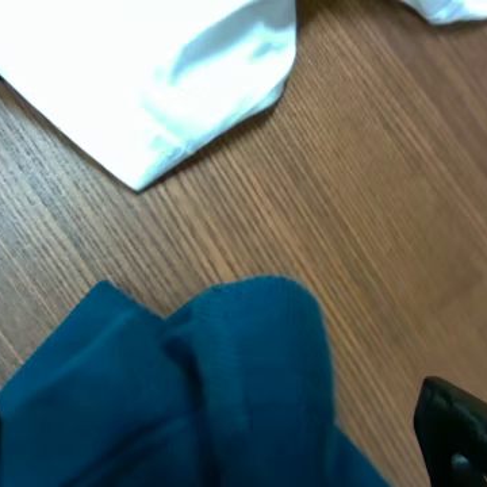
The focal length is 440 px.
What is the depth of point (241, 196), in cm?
15.9
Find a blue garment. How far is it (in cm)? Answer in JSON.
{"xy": [150, 399], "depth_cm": 13.8}
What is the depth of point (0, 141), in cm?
14.1
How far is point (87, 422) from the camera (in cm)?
13.2
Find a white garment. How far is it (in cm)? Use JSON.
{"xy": [145, 73], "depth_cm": 13.1}
